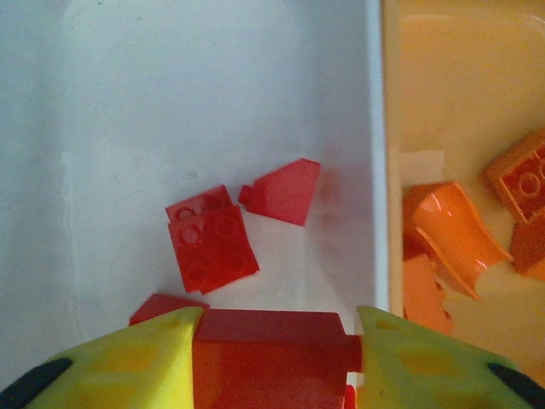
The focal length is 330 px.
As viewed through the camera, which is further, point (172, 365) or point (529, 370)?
point (529, 370)

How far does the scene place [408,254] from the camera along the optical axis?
6.59 inches

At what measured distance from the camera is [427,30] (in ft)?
0.644

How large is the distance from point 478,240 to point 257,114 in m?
0.138

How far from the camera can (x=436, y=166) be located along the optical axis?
0.650ft

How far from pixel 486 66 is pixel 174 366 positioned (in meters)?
0.234

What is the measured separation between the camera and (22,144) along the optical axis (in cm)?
15.1

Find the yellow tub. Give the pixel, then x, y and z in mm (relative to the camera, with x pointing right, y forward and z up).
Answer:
(450,103), at (108, 199, 61)

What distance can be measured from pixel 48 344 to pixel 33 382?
15.1 cm

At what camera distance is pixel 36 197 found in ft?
0.522

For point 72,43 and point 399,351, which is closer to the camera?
point 399,351

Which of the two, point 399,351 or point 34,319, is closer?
point 399,351

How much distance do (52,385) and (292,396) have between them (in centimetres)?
5.0

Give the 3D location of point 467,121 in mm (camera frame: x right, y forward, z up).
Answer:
(119, 200, 50)

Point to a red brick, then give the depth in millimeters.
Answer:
[268,362], 77 millimeters

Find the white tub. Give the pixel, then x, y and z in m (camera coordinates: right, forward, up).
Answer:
(128,129), at (-0.078, 0.179, 0.041)

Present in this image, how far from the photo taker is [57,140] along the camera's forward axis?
0.553ft

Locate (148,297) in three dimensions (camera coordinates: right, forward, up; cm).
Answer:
(-6.8, 18.2, -5.2)

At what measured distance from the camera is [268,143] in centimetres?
18.9

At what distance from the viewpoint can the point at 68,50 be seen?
16.8 cm
